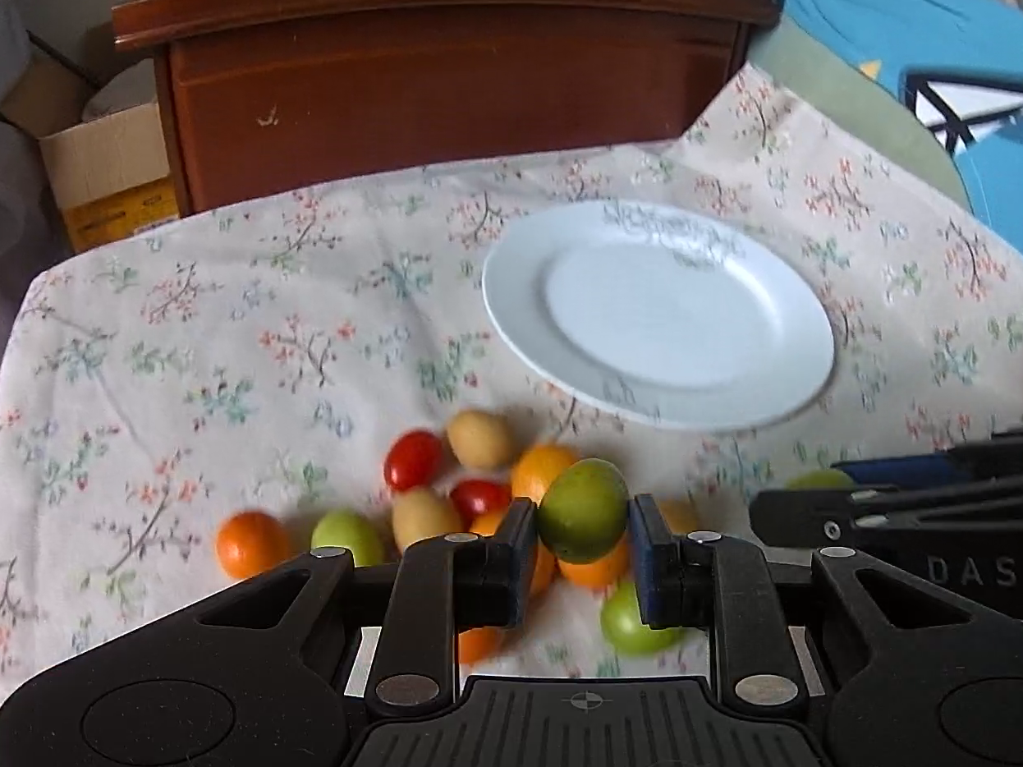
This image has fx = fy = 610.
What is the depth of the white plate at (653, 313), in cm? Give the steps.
Actual size ~ 20.3 cm
Edge pixels: (486, 258), (829, 372)
Size in pixels = sqrt((829 - 486)**2 + (372 - 258)**2) = 361 px
Distance = focal length * actual size / size in pixels = 610 * 20.3 / 361 = 34.3 cm
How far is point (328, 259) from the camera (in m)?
0.347
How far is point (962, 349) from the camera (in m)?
0.355
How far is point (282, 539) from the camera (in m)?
0.199
